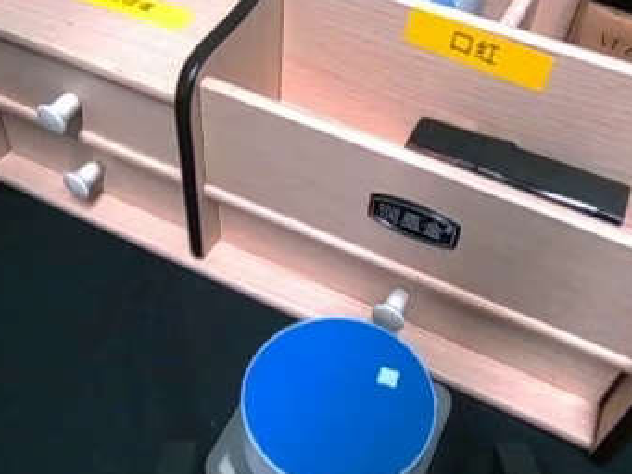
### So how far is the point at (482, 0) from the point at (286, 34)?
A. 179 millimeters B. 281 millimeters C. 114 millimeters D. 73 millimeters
D.

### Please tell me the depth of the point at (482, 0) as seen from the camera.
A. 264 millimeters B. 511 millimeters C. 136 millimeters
A.

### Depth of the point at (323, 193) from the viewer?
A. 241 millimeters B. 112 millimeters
A.

